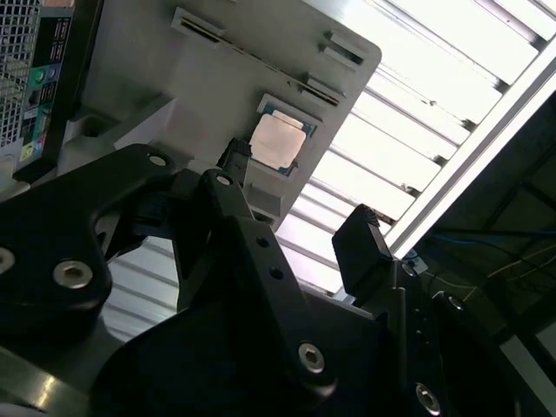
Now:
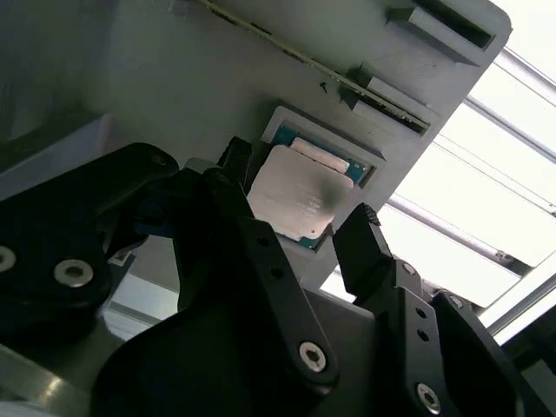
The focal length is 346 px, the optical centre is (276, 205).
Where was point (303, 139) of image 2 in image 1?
[278, 111]
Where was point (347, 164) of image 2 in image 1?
[302, 124]
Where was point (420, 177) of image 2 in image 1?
[346, 134]
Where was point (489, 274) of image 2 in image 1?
[396, 196]
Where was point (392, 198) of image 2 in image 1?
[330, 146]
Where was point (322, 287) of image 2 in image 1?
[295, 206]
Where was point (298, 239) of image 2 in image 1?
[277, 168]
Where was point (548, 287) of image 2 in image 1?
[433, 205]
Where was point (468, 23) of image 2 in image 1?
[352, 53]
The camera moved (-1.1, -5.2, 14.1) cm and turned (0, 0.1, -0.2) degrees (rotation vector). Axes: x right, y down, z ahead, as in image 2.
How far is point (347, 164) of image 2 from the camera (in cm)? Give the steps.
Match in image 1: (302, 124)
Lens distortion: small
Corrected for the turn = (302, 124) rotated by (0, -0.1, 0.2) degrees = (302, 124)
Disparity in x = 302 - 347 = -45 px
Pixels from centre = 302 - 276 = 26 px
Depth = (focal length * move right - pixels from centre * move ahead) / disparity = (346 * (-1.1) - 26 * 14.1) / (-45) = (-380.6 - 366.6) / (-45) = -747.2 / (-45) = 16.6 cm
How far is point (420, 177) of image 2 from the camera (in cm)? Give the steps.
Match in image 1: (346, 134)
Lens distortion: small
Corrected for the turn = (346, 134) rotated by (0, -0.1, 0.2) degrees = (346, 134)
Disparity in x = 346 - 420 = -74 px
Pixels from centre = 346 - 276 = 70 px
Depth = (focal length * move right - pixels from centre * move ahead) / disparity = (346 * (-1.1) - 70 * 14.1) / (-74) = (-380.6 - 987) / (-74) = -1367.6 / (-74) = 18.5 cm
